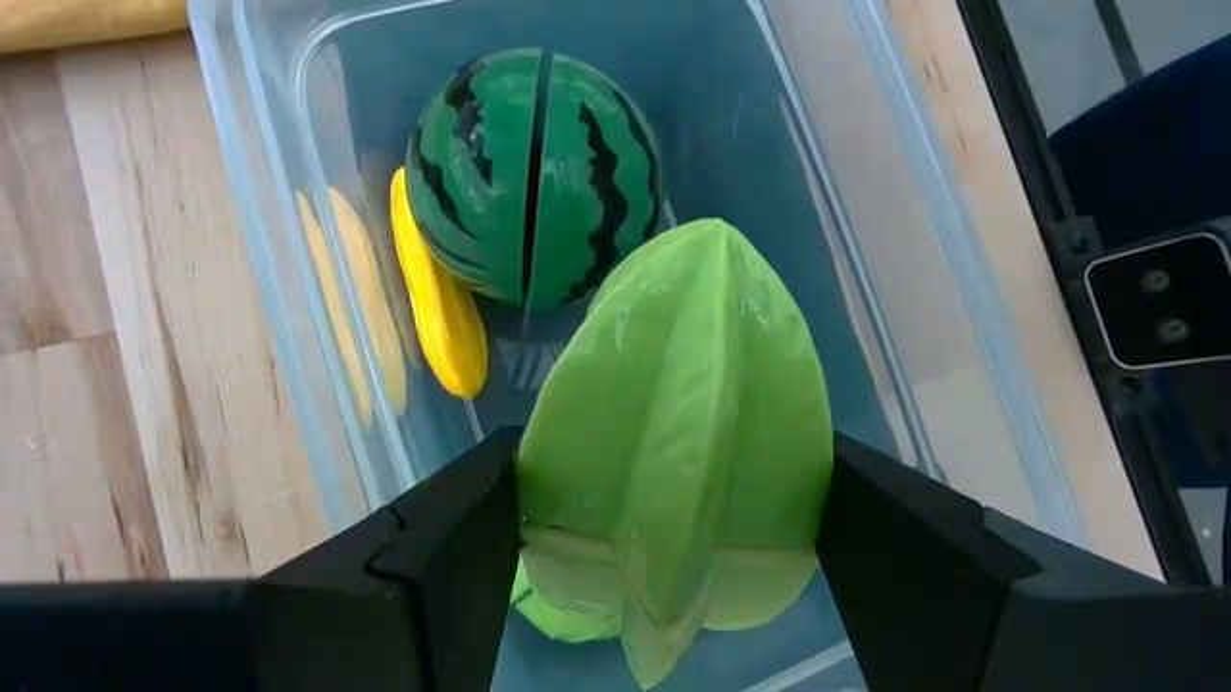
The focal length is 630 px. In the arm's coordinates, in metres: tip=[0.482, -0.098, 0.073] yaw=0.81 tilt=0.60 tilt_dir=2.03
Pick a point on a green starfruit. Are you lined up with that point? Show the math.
Green starfruit: at (678, 433)
Going straight down, the gripper lands at: (677, 460)
Error right in the image ≈ -0.008 m
Error up in the image ≈ 0.003 m
Image right, in the arm's axes = (cos(yaw), sin(yaw)) = (cos(0.81), sin(0.81)) = (0.689, 0.724)
Image up, in the arm's axes = (-sin(yaw), cos(yaw)) = (-0.724, 0.689)
Move = error right × image right + error up × image up = -0.008 × (0.689, 0.724) + 0.003 × (-0.724, 0.689) = (-0.008, -0.004) m
Goal = tip + move = (0.482, -0.098) + (-0.008, -0.004) = (0.474, -0.102) m
Distance to move = √((-0.008)² + (-0.004)²) = 0.009 m
Lined up (within 0.02 m)? 0.009 < 0.02, so yes
